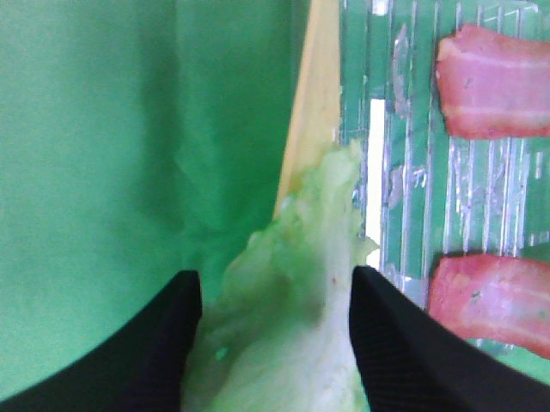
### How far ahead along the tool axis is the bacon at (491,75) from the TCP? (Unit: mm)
Approx. 96 millimeters.

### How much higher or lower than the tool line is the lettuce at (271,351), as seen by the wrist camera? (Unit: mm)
Around 7 millimeters down, I think.

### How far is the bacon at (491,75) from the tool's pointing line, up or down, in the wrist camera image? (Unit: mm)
Shift 51 millimeters up to line up.

